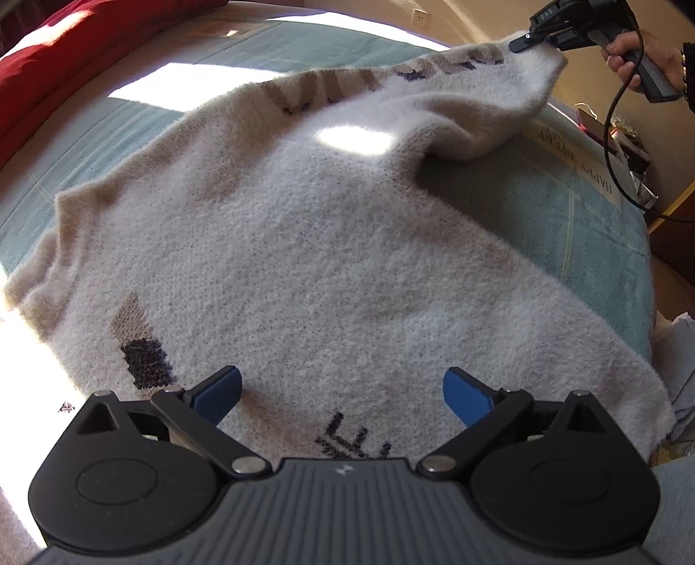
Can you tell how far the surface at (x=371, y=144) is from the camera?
Its depth is about 227 mm.
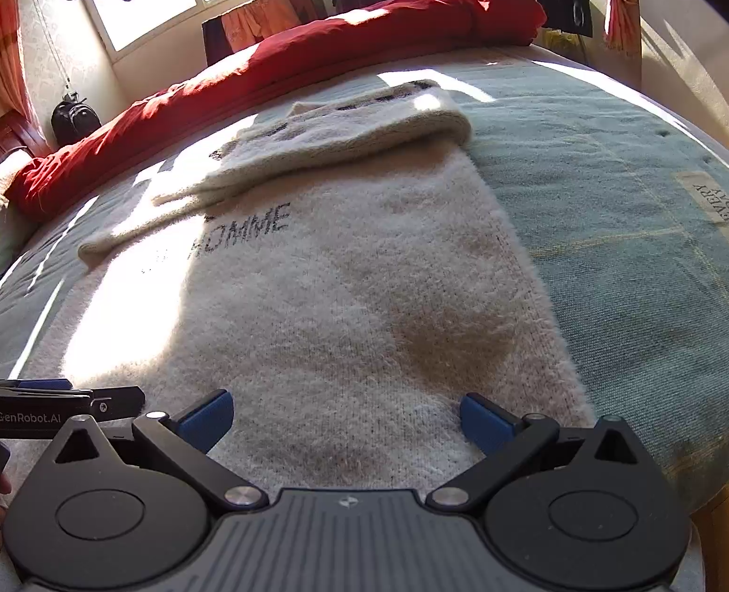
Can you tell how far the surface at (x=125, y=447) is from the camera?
Its depth is about 64 mm.
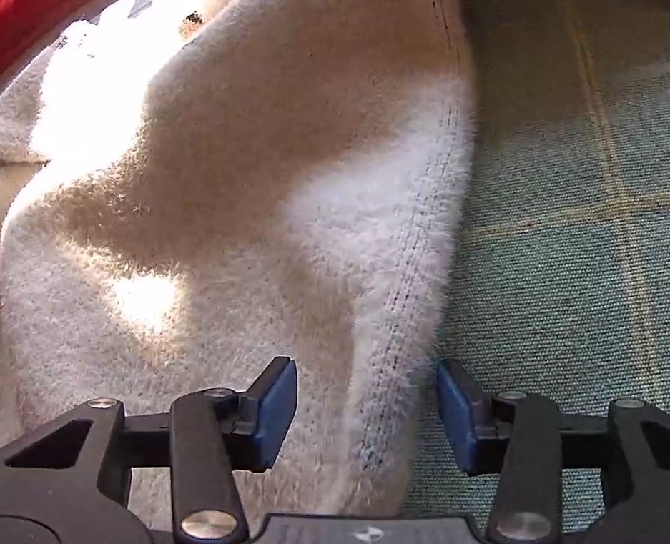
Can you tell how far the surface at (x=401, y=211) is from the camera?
Its depth is about 199 mm.
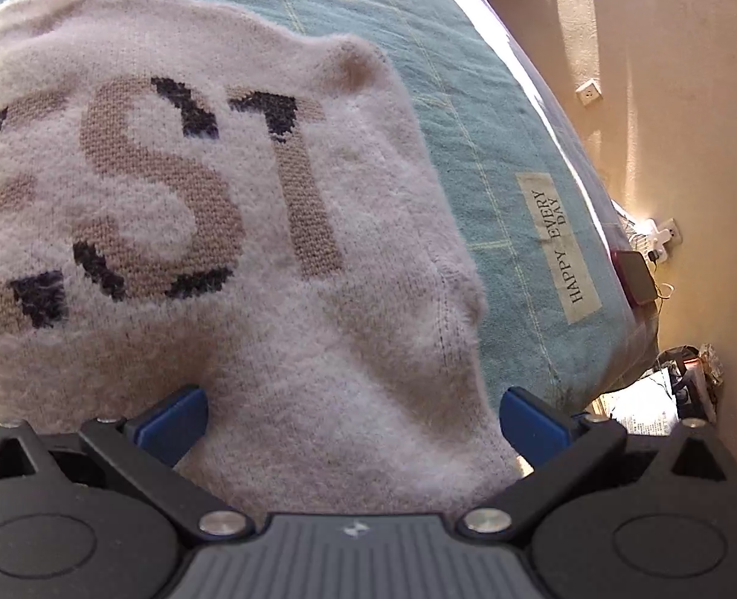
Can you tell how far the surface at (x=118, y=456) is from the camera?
Its depth is about 77 mm.
